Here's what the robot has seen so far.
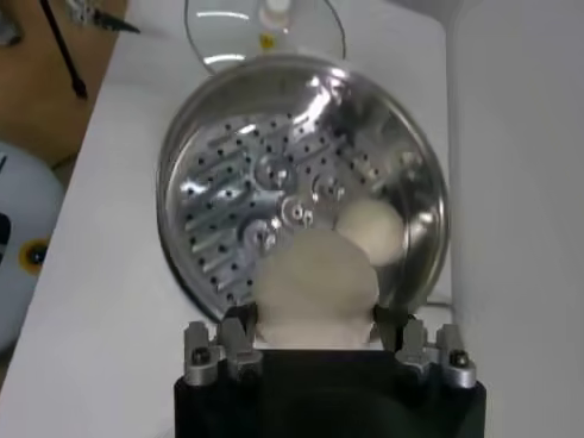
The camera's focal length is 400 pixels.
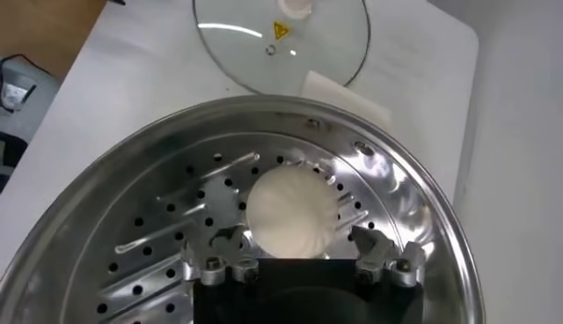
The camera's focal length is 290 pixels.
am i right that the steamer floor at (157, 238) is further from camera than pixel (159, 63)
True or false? false
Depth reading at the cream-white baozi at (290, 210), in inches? roughly 8.9 in
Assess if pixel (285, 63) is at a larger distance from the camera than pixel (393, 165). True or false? true
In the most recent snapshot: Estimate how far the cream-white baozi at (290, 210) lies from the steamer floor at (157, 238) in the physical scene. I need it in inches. roughly 4.0 in
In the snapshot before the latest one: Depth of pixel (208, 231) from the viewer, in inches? roughly 15.9 in
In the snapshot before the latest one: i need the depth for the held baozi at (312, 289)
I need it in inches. roughly 9.0 in
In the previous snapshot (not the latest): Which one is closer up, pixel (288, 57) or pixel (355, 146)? pixel (288, 57)
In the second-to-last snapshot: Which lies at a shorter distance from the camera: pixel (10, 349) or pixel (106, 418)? pixel (106, 418)
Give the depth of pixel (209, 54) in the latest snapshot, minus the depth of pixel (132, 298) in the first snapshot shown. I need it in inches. -3.6 in
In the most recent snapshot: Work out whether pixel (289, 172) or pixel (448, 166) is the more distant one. pixel (448, 166)
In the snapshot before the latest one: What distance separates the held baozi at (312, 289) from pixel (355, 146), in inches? roughly 11.9 in
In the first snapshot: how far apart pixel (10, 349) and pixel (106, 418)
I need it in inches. roughly 25.3 in
